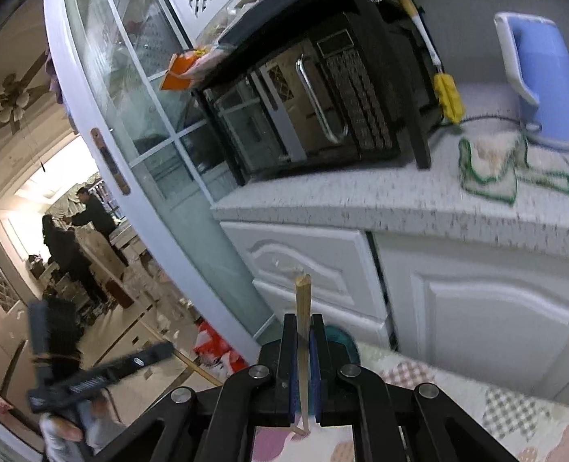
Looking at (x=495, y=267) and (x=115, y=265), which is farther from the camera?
(x=115, y=265)

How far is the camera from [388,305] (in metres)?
0.45

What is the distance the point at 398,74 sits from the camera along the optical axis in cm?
26.6

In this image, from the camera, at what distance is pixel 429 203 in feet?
0.85

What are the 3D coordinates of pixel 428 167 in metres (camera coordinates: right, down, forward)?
(0.215, -0.102, 0.325)

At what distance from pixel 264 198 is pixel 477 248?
41.4cm

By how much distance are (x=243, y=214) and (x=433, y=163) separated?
410mm

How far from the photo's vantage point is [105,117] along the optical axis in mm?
508

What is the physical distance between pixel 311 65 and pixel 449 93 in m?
0.28

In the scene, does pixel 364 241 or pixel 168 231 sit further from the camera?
pixel 168 231

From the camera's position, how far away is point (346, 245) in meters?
0.39

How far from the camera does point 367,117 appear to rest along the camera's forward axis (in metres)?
0.34

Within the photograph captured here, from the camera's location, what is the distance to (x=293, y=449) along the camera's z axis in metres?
0.28

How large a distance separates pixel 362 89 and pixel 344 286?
354 millimetres

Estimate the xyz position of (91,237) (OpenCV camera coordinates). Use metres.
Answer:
(-1.549, -0.003, 1.563)

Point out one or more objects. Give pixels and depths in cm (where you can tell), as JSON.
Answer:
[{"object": "glass sliding door", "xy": [132, 105]}, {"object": "green-edged cloth", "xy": [494, 166], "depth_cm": 22.2}, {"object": "blue appliance", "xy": [546, 80]}, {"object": "black oven", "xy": [315, 93], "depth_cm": 36.4}, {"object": "speckled counter", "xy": [376, 198], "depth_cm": 31.8}, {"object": "patterned tablecloth", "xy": [518, 417]}]

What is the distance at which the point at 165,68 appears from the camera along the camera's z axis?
22.90 inches

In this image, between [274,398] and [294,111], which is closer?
[274,398]
